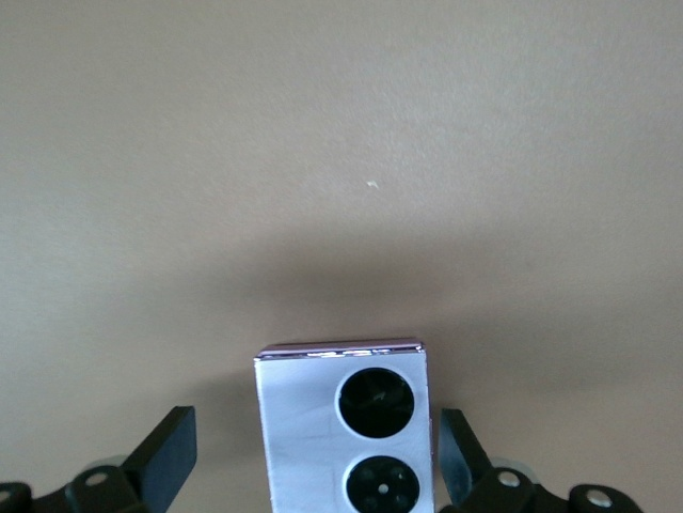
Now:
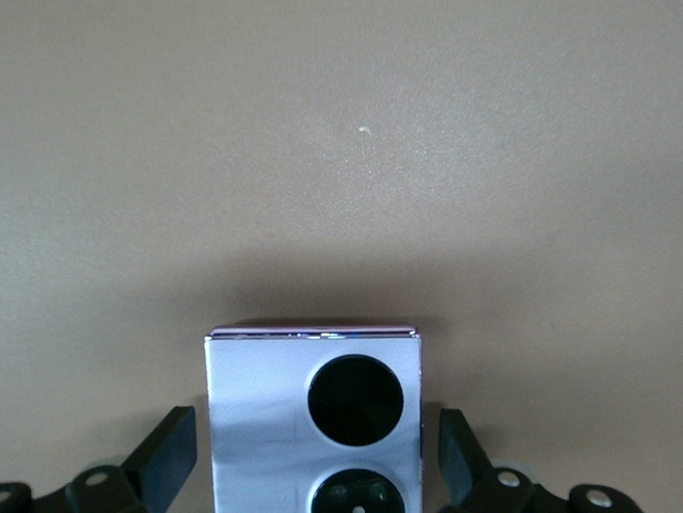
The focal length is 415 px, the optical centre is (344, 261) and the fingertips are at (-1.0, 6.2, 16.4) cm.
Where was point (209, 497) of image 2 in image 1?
[266, 481]
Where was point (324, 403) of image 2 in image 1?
[351, 405]
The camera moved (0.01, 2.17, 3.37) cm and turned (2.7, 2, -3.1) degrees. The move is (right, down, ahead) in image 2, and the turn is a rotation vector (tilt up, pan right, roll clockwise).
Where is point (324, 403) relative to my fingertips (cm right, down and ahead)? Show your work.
Same point in image 1: (351, 405)
Lens distortion: small
With the camera's turn undone = (351, 405) rotated by (-2.7, -2, 3.1) degrees = (328, 427)
Disparity in y = 427 - 403 = 24 px
Pixels from centre = 427 - 261 = 166 px
Depth = (focal length * move down - pixels from centre * move ahead) / disparity = (415 * 2.17 - 166 * 3.37) / 24 = (900.55 - 559.42) / 24 = 341.13 / 24 = 14.2 cm
Right of the camera = (x - centre x) * depth / focal length = (324 - 344) * 14.2 / 415 = -0.7 cm
Down from the camera = (y - centre y) * depth / focal length = (403 - 261) * 14.2 / 415 = 4.9 cm
From the fingertips = (right, down, depth) - fingertips = (-0.7, 4.9, 14.2) - (-1.0, 6.2, 16.4) = (0.3, -1.3, -2.2) cm
Between the fingers? maybe
